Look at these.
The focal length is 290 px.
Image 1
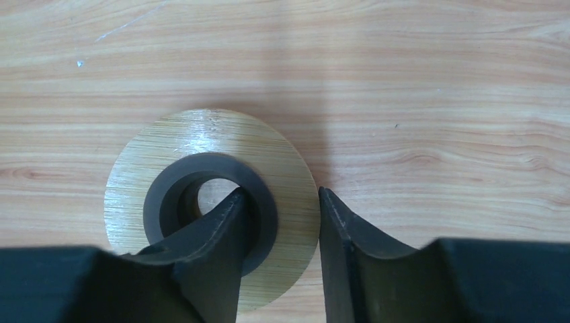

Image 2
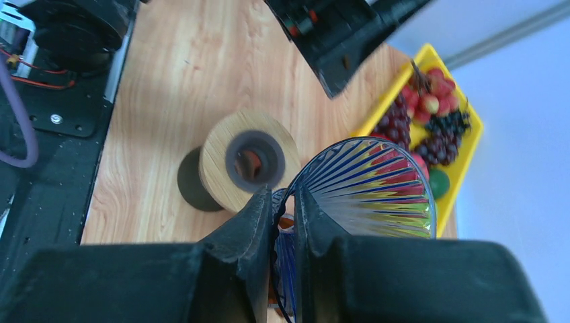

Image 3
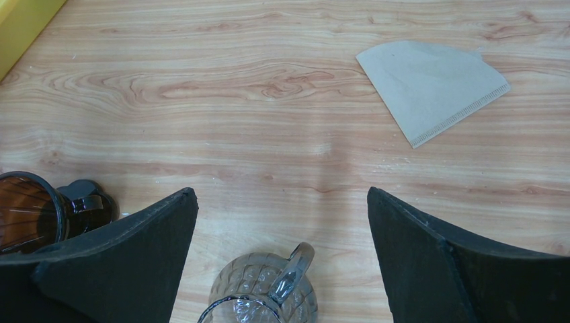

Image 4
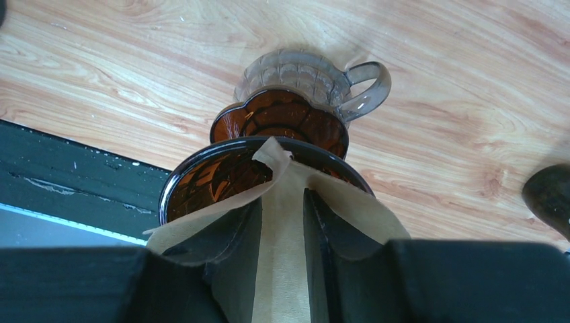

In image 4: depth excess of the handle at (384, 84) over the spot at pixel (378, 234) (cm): 7.9
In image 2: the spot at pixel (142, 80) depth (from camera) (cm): 37.2
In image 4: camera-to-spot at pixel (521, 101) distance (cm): 27.4
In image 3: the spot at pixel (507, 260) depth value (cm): 5.6
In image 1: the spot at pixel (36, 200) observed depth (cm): 15.8
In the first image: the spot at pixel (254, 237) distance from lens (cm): 13.0
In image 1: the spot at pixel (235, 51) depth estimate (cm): 14.3
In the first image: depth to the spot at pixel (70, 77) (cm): 14.7
